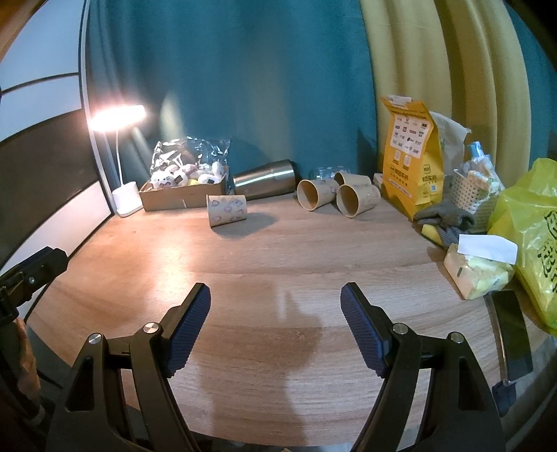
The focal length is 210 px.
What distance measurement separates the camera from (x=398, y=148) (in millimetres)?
408

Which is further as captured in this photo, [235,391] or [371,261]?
[371,261]

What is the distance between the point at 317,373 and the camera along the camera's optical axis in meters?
0.193

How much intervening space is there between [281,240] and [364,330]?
1.072 ft

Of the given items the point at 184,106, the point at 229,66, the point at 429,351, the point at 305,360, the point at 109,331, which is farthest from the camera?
the point at 184,106

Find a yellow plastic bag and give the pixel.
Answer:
(533,236)

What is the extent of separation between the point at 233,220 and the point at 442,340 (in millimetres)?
437

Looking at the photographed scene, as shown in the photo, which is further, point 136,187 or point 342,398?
point 136,187

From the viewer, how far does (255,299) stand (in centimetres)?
29.0

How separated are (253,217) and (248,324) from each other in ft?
0.892

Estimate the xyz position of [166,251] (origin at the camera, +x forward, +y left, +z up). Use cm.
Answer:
(39.6, 22.2, -4.8)

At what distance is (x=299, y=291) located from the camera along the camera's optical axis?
29.8cm

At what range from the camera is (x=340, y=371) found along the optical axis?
190mm

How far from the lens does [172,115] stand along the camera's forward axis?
50.0cm

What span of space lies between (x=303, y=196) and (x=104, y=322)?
49.6 centimetres

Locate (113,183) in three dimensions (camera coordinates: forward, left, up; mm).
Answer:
(558, 541, 148)

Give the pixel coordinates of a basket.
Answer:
[477,195]

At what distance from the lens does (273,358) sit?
21.4 centimetres

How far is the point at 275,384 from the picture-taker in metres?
0.186
